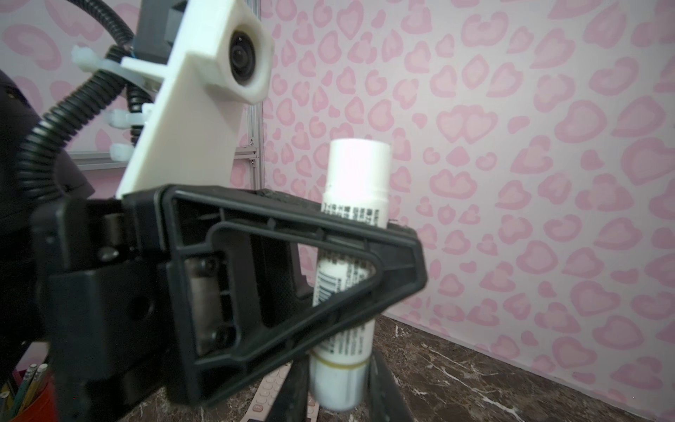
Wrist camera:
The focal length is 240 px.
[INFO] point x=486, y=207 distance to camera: 54.7cm
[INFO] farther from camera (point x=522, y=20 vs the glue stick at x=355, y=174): point x=522, y=20
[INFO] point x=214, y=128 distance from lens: 11.1cm
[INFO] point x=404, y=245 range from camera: 7.2cm
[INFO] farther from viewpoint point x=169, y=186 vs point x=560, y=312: point x=560, y=312
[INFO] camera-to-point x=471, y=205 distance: 55.9cm
